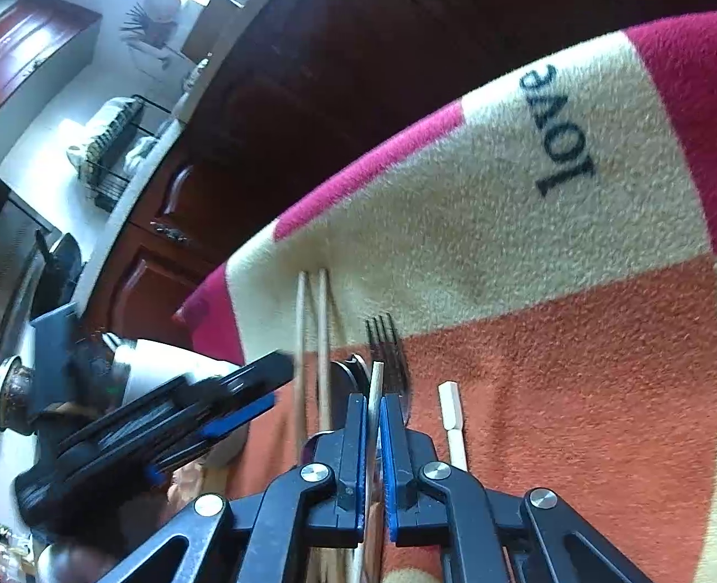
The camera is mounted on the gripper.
Query: Please report the distance between the lens and point (264, 308). Give it in metres.
Result: 0.273 metres
Query: Which is at less depth: point (258, 484) or point (367, 348)?
Result: point (367, 348)
Query: What is the depth value of point (131, 468) in metres?
Result: 0.107 metres
Query: Do you think point (324, 524) or point (555, 435) is closer to the camera?
Result: point (324, 524)
Query: Let me know the depth of point (144, 213). Give it in metres.
Result: 0.818 metres
Query: distance from point (144, 213) to point (264, 308) in metres?
Result: 0.801 metres
